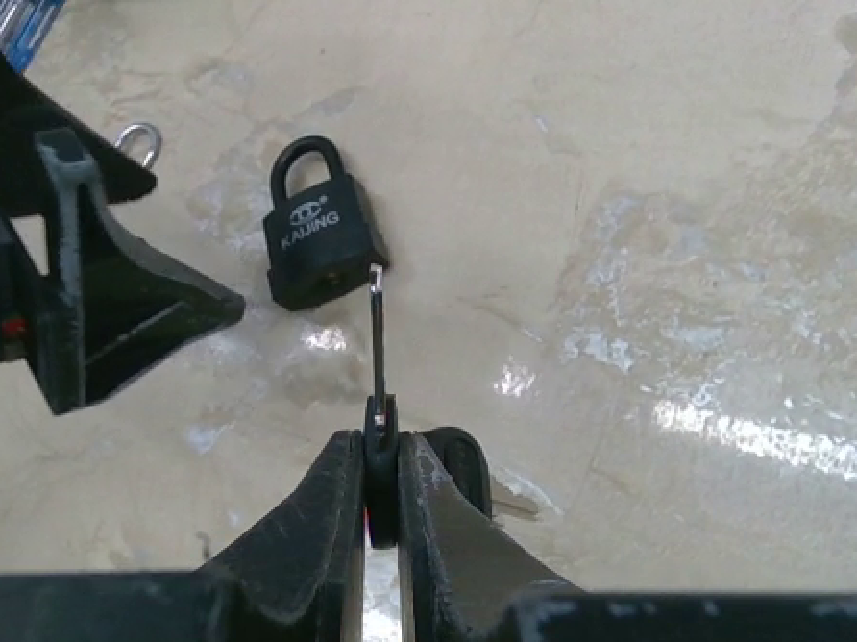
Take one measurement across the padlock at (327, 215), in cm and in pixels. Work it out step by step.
Real size ≈ 5.4 cm
Opposite edges: (265, 238), (368, 201)
Apparent size = √((368 - 265)² + (238 - 201)²) = 109 px
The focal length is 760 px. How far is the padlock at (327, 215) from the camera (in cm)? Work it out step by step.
Distance from the camera = focal length · real size / apparent size = 760 · 5.4 / 109 = 37.7 cm
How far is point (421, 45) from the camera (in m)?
0.387
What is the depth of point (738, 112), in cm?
30.9
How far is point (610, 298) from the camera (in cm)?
31.4
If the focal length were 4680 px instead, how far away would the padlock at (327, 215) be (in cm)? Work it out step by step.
Distance from the camera = focal length · real size / apparent size = 4680 · 5.4 / 109 = 231.9 cm
